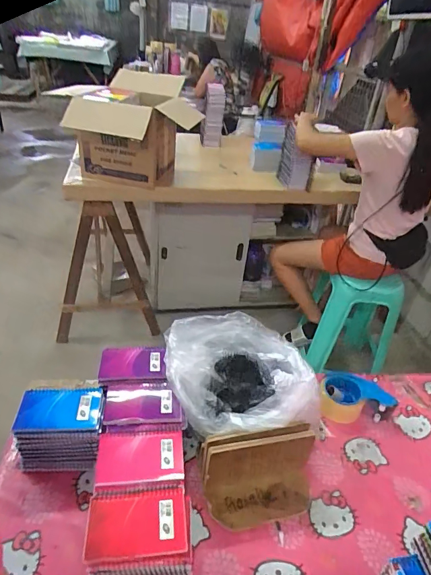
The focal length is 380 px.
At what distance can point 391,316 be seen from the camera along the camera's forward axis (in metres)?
1.724

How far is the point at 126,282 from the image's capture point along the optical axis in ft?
7.016

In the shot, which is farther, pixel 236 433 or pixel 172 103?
pixel 172 103

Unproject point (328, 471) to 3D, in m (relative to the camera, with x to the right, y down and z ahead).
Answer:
(0.216, 0.353, 0.737)

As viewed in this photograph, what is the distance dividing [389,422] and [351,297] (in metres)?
0.841

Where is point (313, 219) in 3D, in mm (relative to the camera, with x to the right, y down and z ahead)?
(520, -363, 2042)

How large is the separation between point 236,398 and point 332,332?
1141 millimetres

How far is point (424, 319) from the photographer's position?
2129 millimetres

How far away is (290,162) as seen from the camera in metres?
1.538

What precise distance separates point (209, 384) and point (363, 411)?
0.365 m

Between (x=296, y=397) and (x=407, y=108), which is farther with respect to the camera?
(x=407, y=108)

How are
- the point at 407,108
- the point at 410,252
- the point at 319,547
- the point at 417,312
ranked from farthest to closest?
the point at 417,312 → the point at 410,252 → the point at 407,108 → the point at 319,547

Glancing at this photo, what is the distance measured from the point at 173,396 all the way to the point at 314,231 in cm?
163.0

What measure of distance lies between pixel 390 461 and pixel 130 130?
1164 millimetres

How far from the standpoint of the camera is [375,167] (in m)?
1.359

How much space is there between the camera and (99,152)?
138.4 centimetres

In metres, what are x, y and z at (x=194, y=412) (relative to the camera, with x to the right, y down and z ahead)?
(-0.035, 0.216, 0.665)

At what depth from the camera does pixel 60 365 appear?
1.836 metres

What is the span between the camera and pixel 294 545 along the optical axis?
0.629 meters

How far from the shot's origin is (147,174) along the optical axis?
1.406 meters

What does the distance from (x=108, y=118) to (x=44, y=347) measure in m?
1.144

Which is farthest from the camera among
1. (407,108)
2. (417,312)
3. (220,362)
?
(417,312)
